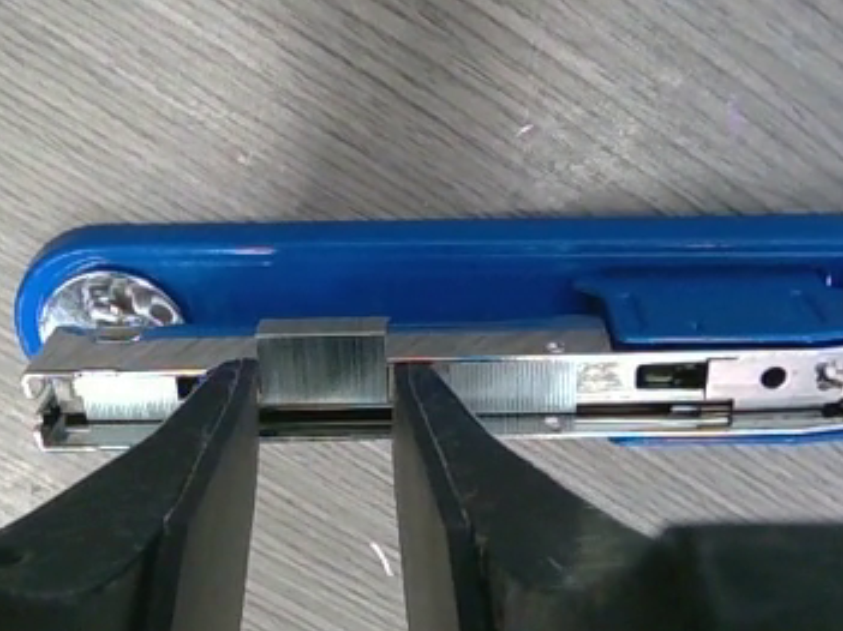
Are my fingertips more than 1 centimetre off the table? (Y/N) Y
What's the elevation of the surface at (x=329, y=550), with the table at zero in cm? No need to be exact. 0 centimetres
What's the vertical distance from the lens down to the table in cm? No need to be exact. 16 centimetres
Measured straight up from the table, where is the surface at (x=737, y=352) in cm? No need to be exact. 3 centimetres
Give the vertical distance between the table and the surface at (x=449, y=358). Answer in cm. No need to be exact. 3 centimetres
